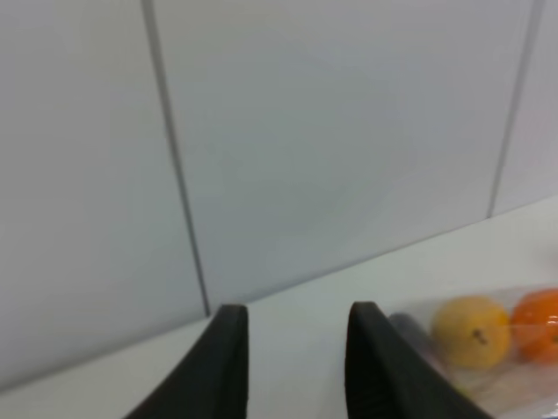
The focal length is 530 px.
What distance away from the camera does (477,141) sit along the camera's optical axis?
55.9cm

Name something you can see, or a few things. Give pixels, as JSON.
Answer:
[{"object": "bag", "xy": [489, 350]}]

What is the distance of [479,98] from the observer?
52.3 centimetres

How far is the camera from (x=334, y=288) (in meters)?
0.556

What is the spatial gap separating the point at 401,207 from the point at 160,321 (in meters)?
0.273

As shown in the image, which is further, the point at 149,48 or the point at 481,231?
the point at 481,231

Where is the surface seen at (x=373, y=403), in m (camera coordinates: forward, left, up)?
(0.096, -0.017, -0.035)

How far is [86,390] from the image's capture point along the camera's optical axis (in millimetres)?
471

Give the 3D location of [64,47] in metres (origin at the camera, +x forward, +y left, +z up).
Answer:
(0.337, 0.133, 0.101)

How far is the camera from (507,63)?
511 millimetres

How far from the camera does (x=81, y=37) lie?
338 millimetres

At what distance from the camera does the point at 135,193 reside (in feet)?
1.375

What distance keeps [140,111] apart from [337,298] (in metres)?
0.278

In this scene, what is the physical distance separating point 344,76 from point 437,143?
5.86 inches

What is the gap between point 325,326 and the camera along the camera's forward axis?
1.687 feet

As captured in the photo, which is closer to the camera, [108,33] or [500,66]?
[108,33]

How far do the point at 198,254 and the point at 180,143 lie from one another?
0.118 metres
